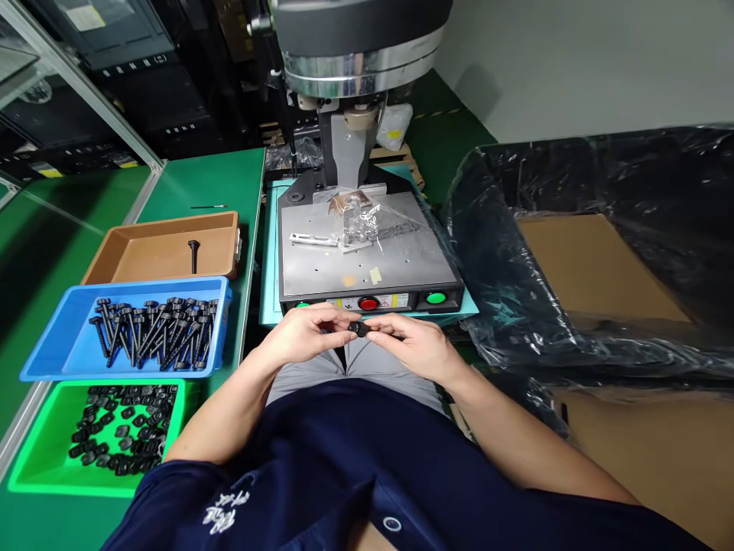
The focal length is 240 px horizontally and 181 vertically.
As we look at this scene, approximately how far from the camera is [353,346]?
62.9 cm

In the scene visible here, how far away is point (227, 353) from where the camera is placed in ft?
1.384

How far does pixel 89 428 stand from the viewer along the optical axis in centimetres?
31.0

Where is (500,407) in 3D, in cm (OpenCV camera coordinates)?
(14.0, 19.4, 31.4)

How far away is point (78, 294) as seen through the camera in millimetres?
394

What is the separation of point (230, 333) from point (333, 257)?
1.049 feet

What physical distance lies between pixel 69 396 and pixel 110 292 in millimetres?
291

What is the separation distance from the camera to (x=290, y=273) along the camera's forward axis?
0.530 meters

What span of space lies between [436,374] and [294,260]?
1.320 feet

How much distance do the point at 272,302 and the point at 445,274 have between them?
16.13 inches

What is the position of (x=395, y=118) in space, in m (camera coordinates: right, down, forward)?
(0.164, -1.342, 1.652)

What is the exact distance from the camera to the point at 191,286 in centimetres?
45.8

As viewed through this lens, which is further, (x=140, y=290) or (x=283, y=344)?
(x=140, y=290)

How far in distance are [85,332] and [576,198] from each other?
1333mm

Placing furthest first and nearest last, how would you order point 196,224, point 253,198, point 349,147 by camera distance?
point 253,198 > point 196,224 > point 349,147

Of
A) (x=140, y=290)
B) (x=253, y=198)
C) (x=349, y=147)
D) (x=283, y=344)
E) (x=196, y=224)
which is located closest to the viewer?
(x=283, y=344)

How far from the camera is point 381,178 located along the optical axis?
2.404ft

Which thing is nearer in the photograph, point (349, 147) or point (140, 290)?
point (349, 147)

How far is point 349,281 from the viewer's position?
0.530 meters

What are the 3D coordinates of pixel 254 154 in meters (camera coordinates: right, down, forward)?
(-0.410, -0.597, 0.808)

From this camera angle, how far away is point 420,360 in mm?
310

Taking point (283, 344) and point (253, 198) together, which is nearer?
point (283, 344)

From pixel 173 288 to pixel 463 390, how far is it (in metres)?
0.584
